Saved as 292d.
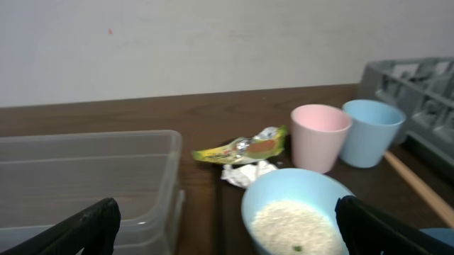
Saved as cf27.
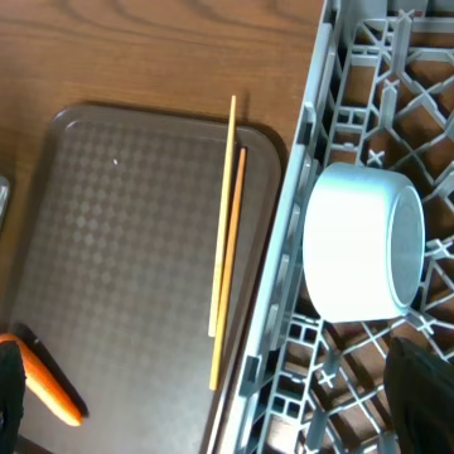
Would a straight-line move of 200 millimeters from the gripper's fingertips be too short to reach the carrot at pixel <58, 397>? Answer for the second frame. Yes.
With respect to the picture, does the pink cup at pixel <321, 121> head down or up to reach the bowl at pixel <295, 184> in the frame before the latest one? Down.
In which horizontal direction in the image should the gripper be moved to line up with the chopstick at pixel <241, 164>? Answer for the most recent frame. Right.
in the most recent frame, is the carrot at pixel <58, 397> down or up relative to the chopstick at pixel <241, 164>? Down.
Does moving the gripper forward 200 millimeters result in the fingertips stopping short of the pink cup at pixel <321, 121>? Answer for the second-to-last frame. Yes.
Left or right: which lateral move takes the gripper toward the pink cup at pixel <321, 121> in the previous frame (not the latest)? Right.
